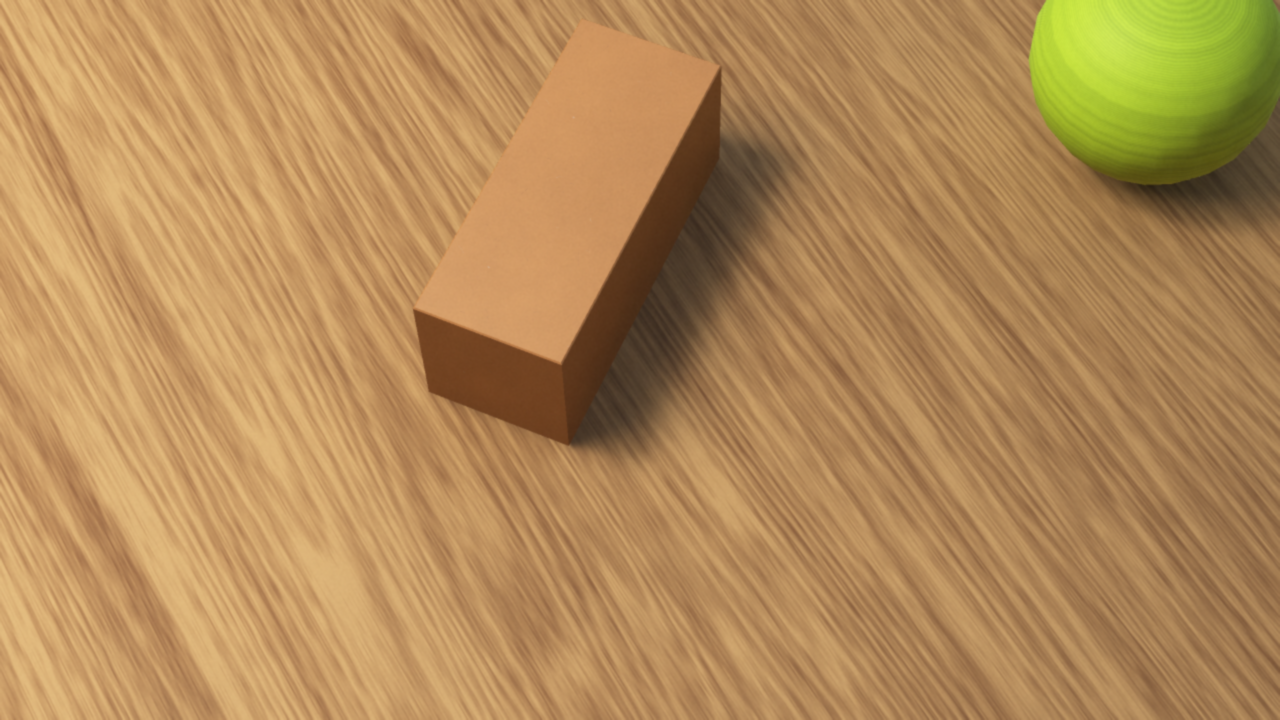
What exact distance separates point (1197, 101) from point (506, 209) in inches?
7.60

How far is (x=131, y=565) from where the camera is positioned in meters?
0.616

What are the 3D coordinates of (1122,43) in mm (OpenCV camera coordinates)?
(134, -88, 625)

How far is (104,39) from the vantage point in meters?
0.710

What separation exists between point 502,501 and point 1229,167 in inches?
9.51

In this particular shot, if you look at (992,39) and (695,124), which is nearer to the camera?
(695,124)

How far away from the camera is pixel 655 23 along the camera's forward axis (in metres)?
0.709

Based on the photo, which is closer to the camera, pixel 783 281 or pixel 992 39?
pixel 783 281

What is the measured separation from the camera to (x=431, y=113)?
693 millimetres

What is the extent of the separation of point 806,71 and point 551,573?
0.612 ft

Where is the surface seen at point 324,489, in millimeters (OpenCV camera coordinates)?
(-88, 36, 627)

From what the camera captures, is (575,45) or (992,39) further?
(992,39)

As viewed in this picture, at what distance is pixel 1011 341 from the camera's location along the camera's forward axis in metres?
0.648

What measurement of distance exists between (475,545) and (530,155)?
0.109m

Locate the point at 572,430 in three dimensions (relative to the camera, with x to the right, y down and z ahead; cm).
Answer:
(-1.9, 2.0, 63.0)

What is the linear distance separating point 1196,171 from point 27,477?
1.121 ft

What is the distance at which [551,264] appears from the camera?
60.9cm

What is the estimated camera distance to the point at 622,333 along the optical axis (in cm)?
64.5

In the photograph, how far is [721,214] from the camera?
672 mm

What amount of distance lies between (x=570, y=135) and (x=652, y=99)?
26mm

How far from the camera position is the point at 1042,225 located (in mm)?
668
